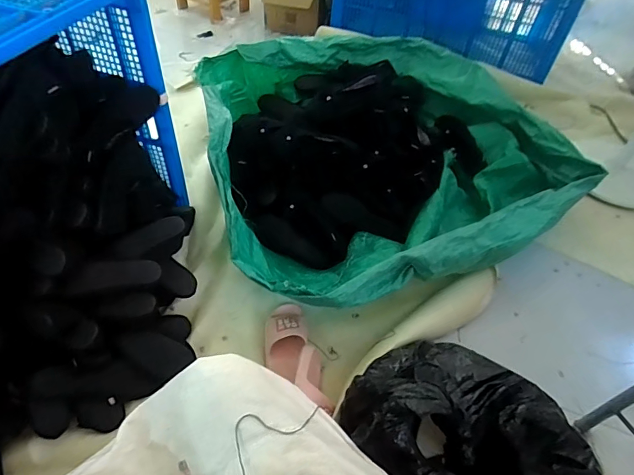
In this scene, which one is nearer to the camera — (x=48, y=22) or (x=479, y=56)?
(x=48, y=22)

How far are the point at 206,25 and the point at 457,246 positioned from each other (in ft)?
6.604

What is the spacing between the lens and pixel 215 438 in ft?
1.712

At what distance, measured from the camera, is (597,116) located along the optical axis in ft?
6.460

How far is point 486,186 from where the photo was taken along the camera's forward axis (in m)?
1.441

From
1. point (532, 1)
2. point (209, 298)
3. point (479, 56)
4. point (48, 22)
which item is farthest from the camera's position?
point (479, 56)

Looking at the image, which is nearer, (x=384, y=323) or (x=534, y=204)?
(x=384, y=323)

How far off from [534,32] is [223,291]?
1795 millimetres

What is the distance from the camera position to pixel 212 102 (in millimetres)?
1235

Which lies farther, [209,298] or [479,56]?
[479,56]

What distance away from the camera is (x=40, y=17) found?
0.717 m

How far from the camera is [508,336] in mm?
1173

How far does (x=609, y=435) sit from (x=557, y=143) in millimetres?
927

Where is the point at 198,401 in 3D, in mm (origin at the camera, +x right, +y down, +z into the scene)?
(-151, 211, 541)

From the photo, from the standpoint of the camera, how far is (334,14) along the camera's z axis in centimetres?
210.4

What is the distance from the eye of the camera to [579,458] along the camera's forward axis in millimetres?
782

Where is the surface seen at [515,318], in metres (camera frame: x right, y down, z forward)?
(0.551, 0.227, 1.209)

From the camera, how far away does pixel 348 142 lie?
1159mm

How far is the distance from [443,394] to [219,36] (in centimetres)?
209.2

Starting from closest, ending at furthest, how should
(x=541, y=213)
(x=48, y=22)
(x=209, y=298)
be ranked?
(x=48, y=22) < (x=209, y=298) < (x=541, y=213)

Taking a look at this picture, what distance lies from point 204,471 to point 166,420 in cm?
8.7

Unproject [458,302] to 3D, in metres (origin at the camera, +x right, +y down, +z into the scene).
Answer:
(0.390, 0.179, 1.194)

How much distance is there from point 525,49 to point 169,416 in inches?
83.60
